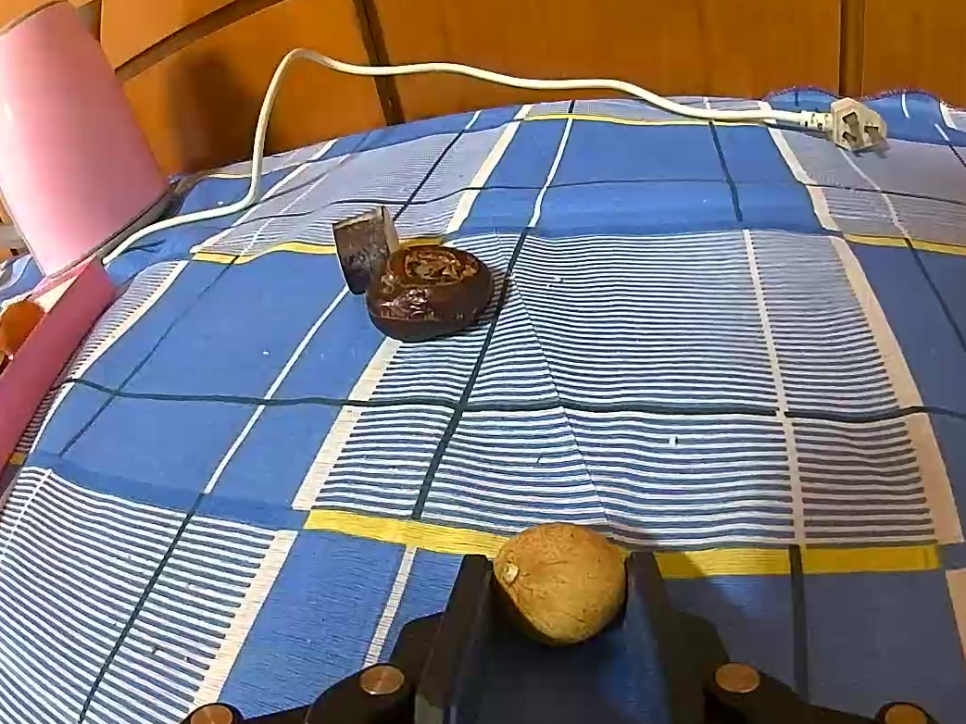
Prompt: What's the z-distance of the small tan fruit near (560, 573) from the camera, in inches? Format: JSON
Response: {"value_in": 4.2}

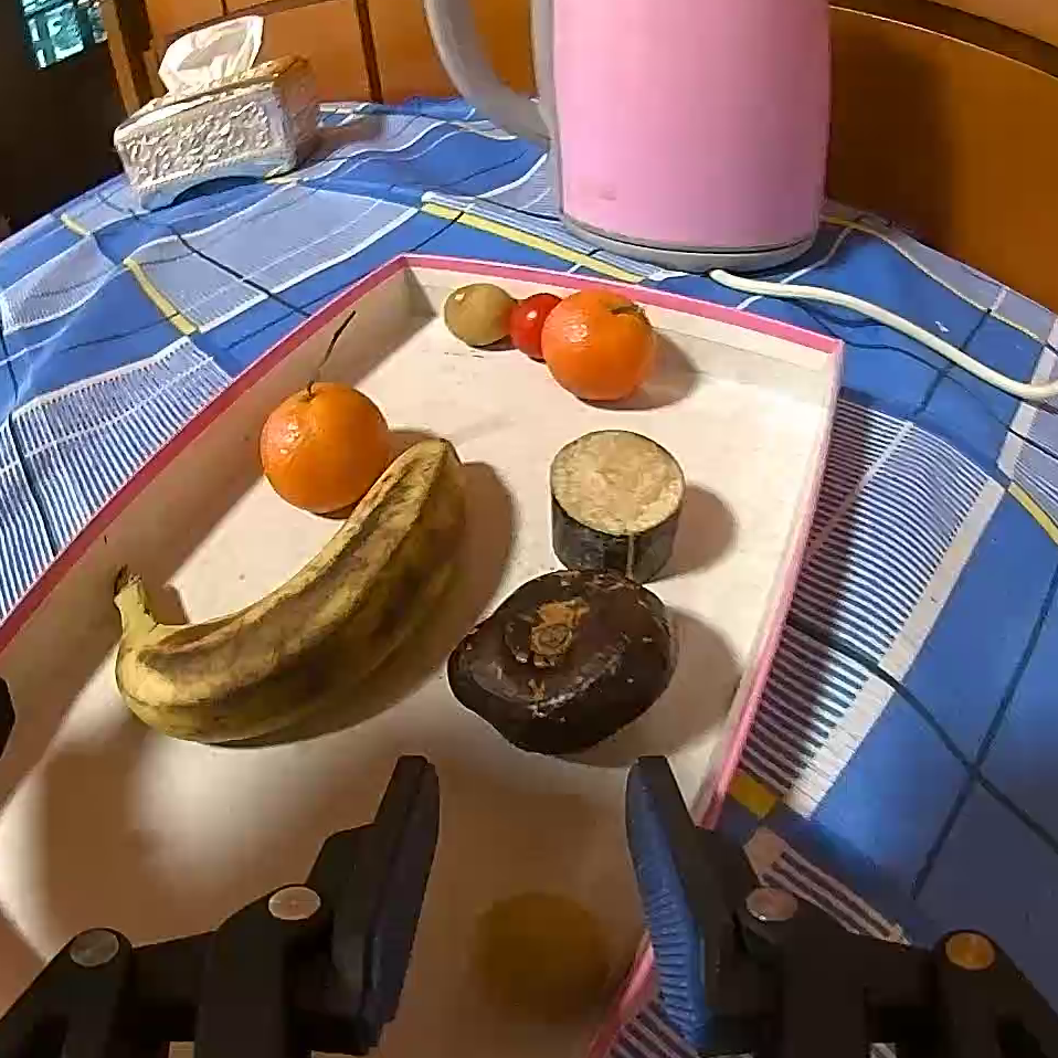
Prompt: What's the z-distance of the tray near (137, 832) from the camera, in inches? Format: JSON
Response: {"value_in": 5.8}

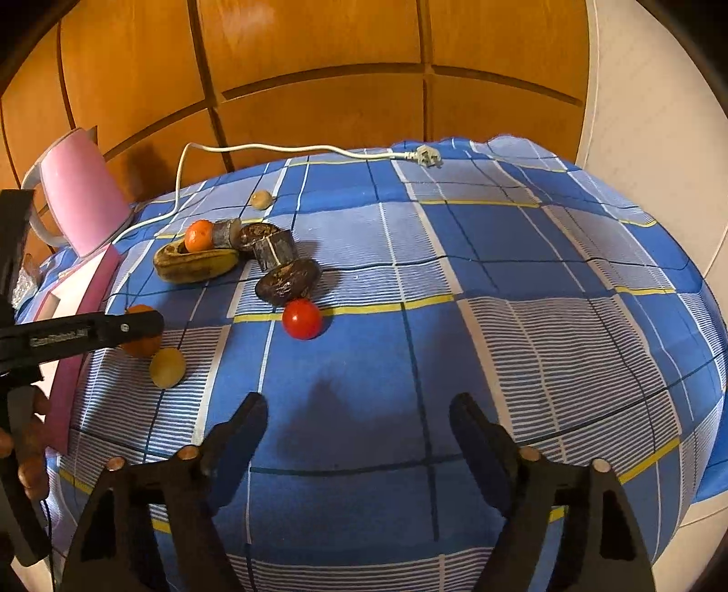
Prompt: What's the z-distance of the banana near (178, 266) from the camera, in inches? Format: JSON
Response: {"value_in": 8.5}

